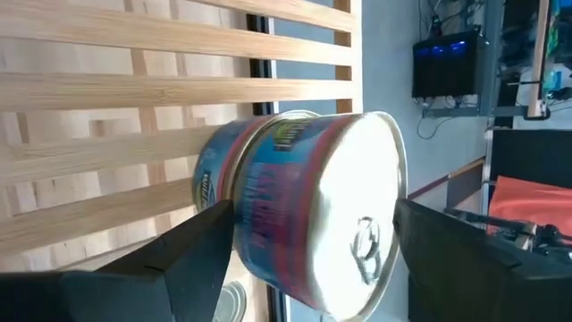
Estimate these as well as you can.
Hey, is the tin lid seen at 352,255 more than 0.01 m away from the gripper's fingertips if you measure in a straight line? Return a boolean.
True
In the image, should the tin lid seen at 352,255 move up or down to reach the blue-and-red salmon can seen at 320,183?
Up.
